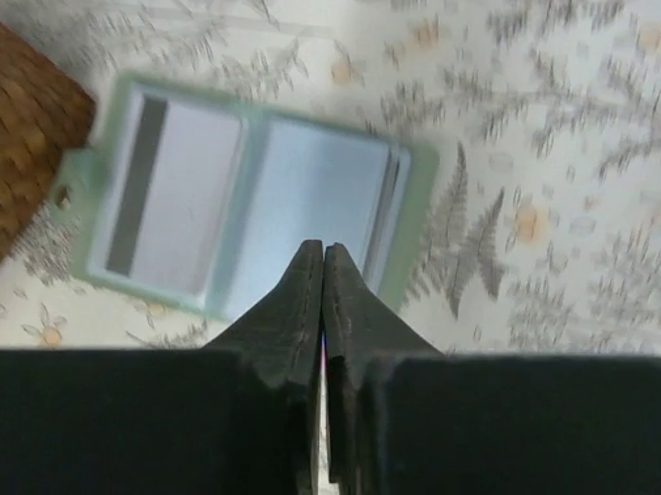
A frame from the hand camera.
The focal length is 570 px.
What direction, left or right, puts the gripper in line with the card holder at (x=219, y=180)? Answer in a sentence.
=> The lateral correction needed for the card holder at (x=219, y=180) is to the left.
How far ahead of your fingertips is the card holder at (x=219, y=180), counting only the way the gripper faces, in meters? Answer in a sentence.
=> The fingertips would draw even with the card holder at (x=219, y=180) after a forward move of 0.094 m.
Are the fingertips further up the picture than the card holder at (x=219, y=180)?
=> No.
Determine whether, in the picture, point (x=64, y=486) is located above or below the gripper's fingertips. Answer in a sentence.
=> Point (x=64, y=486) appears below the gripper's fingertips in the picture.
